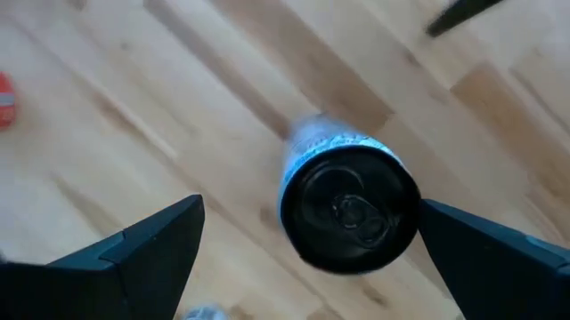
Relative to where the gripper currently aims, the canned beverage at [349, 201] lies 1 cm right and 1 cm up.
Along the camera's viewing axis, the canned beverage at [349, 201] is 10 cm out.
